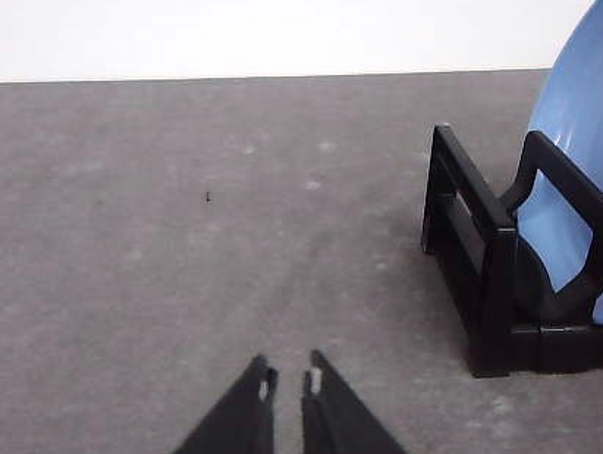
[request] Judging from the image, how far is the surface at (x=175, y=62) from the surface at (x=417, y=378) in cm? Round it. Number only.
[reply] 51
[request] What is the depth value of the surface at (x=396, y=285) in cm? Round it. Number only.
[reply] 38
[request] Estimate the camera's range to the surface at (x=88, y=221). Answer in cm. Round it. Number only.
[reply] 45
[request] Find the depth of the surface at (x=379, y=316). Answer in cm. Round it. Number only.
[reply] 36
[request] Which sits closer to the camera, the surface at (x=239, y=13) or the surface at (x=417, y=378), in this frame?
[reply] surface at (x=417, y=378)
